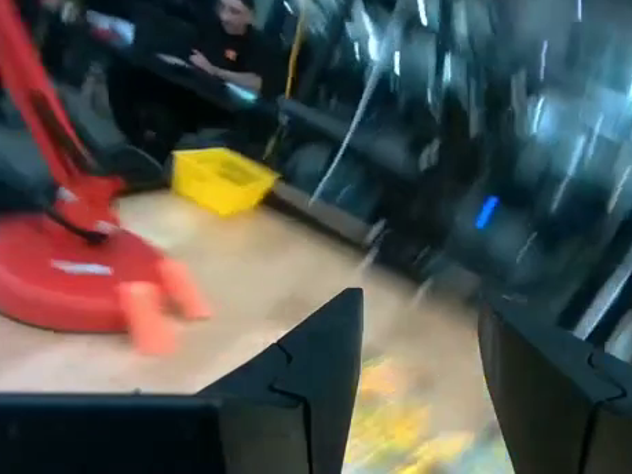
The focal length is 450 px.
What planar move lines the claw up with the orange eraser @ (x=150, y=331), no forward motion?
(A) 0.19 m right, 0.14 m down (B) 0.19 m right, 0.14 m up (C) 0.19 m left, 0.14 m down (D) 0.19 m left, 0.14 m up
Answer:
C
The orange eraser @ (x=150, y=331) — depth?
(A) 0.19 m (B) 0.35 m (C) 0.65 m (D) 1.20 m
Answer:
B
